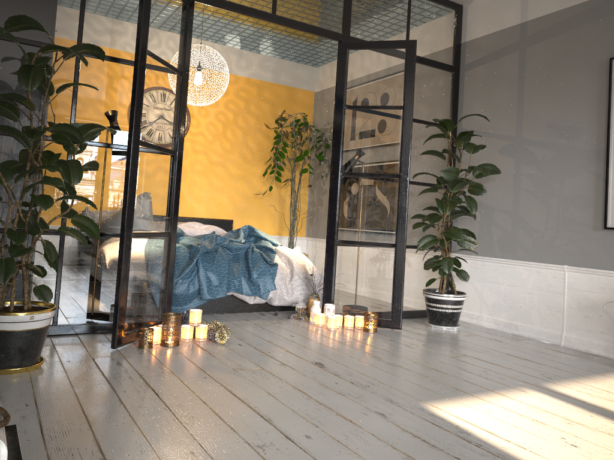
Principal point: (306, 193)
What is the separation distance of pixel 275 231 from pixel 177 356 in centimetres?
412

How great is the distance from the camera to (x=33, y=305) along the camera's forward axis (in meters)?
2.80

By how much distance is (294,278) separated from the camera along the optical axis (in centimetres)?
459

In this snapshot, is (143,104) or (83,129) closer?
(83,129)

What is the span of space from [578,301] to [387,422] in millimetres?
2418

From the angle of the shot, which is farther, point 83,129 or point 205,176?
point 205,176

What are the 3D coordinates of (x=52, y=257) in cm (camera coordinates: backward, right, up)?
(-259, -124, -31)

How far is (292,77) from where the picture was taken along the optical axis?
7.24m

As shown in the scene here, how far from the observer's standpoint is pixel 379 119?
4.30 meters

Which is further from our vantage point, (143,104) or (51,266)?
(143,104)

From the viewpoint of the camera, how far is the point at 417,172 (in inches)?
190

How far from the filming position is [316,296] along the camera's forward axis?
446cm

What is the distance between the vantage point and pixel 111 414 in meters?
2.08

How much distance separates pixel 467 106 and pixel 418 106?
0.52m

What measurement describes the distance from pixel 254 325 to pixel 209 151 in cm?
313

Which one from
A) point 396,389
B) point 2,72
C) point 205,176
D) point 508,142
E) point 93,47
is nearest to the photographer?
point 396,389

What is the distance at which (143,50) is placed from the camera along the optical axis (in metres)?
3.14

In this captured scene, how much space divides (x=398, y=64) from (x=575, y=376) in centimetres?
256

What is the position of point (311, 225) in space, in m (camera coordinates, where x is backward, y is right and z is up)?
(-7.23, 0.06, -0.43)

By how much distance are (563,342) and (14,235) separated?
3.73m

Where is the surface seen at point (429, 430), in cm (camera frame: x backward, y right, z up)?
(-212, 49, -95)

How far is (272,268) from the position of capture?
450cm

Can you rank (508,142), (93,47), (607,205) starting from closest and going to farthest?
(93,47)
(607,205)
(508,142)
